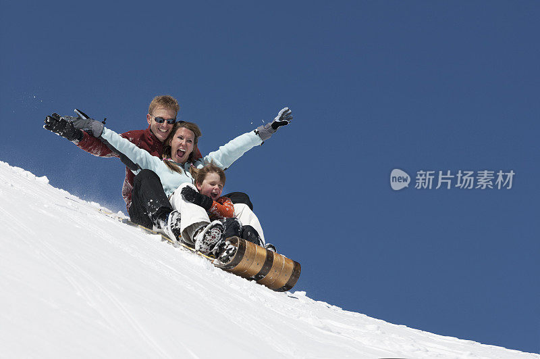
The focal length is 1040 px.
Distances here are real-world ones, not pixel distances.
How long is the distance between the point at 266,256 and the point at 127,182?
300 centimetres

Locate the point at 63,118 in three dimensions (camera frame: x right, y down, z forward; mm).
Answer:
(-1806, -530, 9086)

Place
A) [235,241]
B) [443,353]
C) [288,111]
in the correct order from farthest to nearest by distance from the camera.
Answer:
[288,111], [235,241], [443,353]

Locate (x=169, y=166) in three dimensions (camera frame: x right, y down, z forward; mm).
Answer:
(-918, -117, 9469)

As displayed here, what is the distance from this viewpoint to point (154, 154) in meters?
10.1

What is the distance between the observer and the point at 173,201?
875 centimetres

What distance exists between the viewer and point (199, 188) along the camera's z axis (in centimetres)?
889

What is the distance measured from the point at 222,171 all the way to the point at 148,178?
0.65 meters

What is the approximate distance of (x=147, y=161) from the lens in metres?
9.34

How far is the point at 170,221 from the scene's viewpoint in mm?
8328

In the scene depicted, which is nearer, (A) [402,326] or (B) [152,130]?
(A) [402,326]

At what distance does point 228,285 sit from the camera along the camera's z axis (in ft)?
21.5

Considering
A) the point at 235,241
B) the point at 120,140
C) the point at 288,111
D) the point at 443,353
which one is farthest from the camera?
the point at 288,111

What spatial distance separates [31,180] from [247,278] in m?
3.52

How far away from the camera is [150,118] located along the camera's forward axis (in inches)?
418

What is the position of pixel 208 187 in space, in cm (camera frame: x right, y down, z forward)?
(-52, 7, 880)

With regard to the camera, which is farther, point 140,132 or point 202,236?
point 140,132

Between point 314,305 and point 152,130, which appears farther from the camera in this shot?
point 152,130

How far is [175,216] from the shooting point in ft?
27.3

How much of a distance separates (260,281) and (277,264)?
0.59 feet

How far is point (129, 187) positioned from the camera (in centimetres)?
1031

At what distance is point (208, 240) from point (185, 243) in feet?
2.16

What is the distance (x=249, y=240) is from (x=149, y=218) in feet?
3.78
